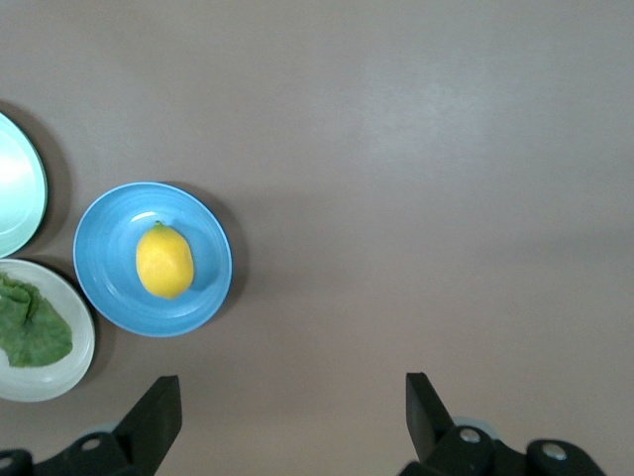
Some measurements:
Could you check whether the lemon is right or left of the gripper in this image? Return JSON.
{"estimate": "left"}
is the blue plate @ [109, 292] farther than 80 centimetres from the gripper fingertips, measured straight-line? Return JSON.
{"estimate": false}
